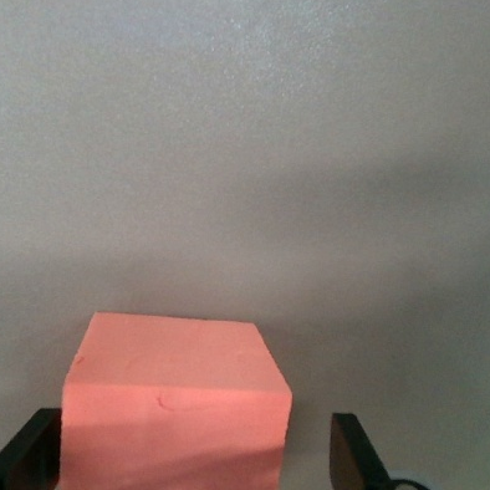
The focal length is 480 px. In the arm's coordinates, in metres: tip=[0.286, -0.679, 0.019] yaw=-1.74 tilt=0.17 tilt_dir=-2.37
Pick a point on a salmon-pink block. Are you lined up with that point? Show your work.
Salmon-pink block: at (178, 403)
Going straight down, the gripper lands at: (197, 438)
Gap right in the image ≈ -0.006 m
Gap up in the image ≈ 0.028 m
Image right, in the arm's axes = (cos(yaw), sin(yaw)) = (cos(-1.74), sin(-1.74)) = (-0.168, -0.986)
Image up, in the arm's axes = (-sin(yaw), cos(yaw)) = (0.986, -0.168)
Move = gap right * image right + gap up * image up = -0.006 * (-0.168, -0.986) + 0.028 * (0.986, -0.168) = (0.029, 0.001) m
Goal = tip + move = (0.286, -0.679) + (0.029, 0.001) = (0.315, -0.678) m
Distance to move = sqrt(0.029^2 + 0.001^2) = 0.029 m
Lined up (within 0.02 m)? 0.029 >= 0.02, so no
